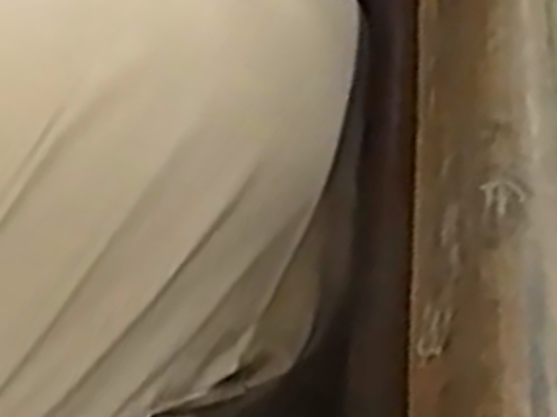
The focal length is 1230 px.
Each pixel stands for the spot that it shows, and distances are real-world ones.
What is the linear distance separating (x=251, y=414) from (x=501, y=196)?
19.0cm

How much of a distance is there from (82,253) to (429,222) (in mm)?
86

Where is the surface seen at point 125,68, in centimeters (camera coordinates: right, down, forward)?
(-4.0, -3.6, 31.7)

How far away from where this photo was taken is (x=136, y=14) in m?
0.325

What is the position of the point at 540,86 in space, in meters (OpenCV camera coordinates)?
(0.050, -0.024, 0.246)

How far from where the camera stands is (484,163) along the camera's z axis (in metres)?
0.245

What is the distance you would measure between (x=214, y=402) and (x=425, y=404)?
0.472ft

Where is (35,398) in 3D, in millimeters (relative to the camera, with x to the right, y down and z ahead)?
(-64, 50, 320)

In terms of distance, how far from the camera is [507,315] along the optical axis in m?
0.221

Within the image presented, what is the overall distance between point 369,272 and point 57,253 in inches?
3.23

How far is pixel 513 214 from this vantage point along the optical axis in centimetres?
23.0

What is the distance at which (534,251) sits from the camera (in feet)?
0.741

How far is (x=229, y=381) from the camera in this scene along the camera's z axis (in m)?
0.375

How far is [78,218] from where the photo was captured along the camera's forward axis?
0.998ft

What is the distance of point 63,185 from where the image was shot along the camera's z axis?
30.8cm

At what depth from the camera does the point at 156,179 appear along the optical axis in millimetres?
302

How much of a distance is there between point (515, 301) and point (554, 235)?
16 mm
